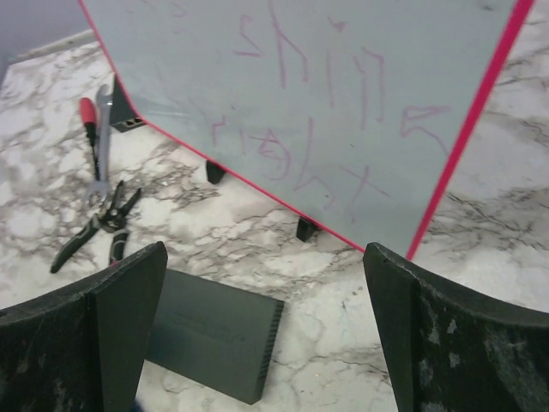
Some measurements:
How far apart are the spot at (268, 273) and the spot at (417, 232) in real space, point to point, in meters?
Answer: Approximately 0.173 m.
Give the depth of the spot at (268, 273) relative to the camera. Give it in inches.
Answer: It's 14.6 in away.
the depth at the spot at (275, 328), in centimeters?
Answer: 34.1 cm or so.
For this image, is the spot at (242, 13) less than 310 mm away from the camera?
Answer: yes
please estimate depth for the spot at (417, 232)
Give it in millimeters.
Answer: Looks like 254 mm.
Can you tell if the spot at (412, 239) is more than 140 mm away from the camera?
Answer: yes
